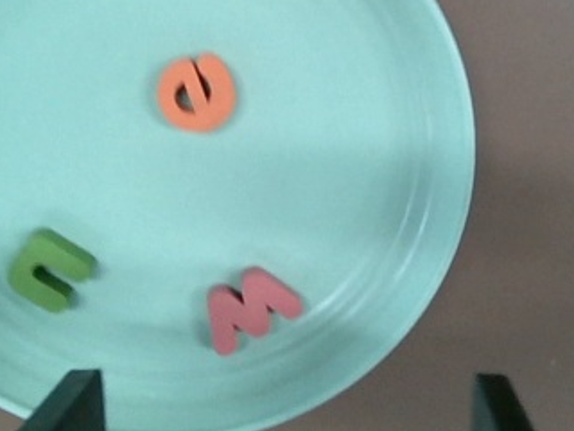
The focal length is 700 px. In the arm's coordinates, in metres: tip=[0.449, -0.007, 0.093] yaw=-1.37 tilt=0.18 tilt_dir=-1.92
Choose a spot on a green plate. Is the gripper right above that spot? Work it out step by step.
Green plate: pixel (9, 45)
Spot straight below the gripper: (268, 254)
Error right in the image ≈ -0.081 m
Error up in the image ≈ 0.078 m
Image right, in the arm's axes = (cos(yaw), sin(yaw)) = (cos(-1.37), sin(-1.37)) = (0.199, -0.980)
Image up, in the arm's axes = (-sin(yaw), cos(yaw)) = (0.980, 0.199)
Move = error right × image right + error up × image up = -0.081 × (0.199, -0.980) + 0.078 × (0.980, 0.199) = (0.060, 0.095) m
New position = tip + move = (0.449, -0.007) + (0.060, 0.095) = (0.509, 0.088) m
Length of the move = √(0.060² + 0.095²) = 0.112 m
Lined up (within 0.02 m)? 0.112 ≥ 0.02, so no
